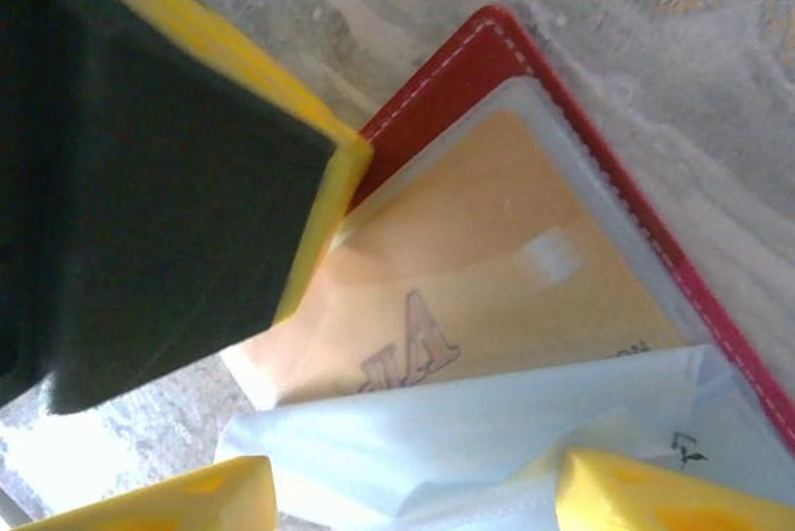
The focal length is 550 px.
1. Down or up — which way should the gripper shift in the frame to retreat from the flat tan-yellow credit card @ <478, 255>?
down
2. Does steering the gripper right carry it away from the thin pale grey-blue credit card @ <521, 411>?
no
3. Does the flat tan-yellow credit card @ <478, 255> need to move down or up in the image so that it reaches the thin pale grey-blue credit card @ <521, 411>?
down
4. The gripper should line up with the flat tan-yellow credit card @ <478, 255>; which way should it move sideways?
right
